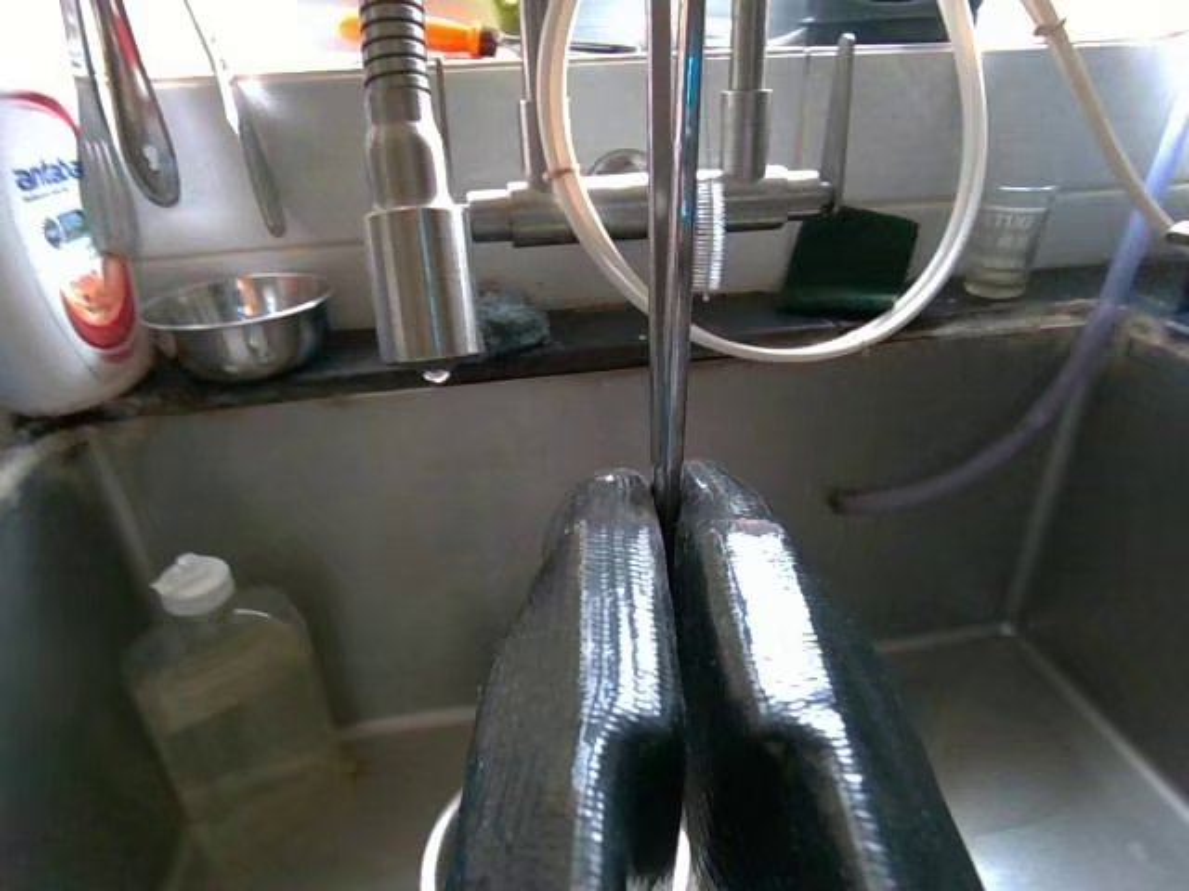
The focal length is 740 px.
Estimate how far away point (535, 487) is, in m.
0.392
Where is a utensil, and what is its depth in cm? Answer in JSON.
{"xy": [236, 329], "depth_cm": 33.2}
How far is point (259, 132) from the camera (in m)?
0.348
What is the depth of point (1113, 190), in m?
0.430
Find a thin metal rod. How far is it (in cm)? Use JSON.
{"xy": [671, 348], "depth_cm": 8.7}
